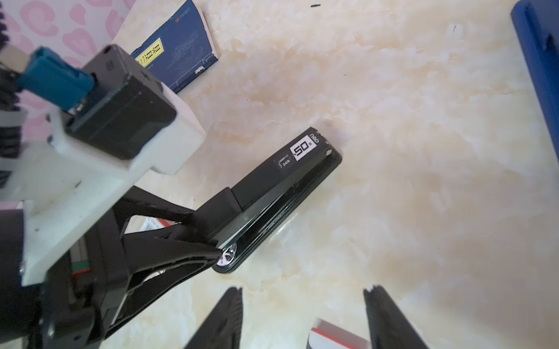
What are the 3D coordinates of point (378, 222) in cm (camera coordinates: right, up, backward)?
(7.7, -3.4, -19.4)

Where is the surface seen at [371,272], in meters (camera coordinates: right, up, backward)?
(0.068, -0.067, -0.187)

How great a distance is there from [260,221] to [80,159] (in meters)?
0.141

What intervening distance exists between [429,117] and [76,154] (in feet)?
0.718

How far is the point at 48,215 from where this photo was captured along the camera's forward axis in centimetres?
12.2

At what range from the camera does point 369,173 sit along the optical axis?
8.16 inches

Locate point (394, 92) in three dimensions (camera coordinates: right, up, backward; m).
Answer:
(0.103, 0.069, -0.215)

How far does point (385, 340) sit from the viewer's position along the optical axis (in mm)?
75

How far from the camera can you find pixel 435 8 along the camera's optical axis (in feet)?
0.714

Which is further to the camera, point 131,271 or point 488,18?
point 488,18

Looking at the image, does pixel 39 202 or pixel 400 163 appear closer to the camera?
pixel 39 202

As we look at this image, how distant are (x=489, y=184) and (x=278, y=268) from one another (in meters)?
0.170

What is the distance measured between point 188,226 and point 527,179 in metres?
0.238

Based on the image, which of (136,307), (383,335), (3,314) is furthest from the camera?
(136,307)

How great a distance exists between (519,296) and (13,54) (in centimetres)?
25.3

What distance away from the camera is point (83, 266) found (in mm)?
127

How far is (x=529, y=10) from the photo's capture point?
168mm

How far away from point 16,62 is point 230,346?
10.7 centimetres

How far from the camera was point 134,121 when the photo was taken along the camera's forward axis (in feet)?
0.346

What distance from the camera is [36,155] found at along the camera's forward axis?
107 mm

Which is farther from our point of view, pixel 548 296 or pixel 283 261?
pixel 283 261

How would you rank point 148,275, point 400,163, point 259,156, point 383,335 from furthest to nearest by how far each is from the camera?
point 259,156, point 400,163, point 148,275, point 383,335

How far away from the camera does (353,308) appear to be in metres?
0.188
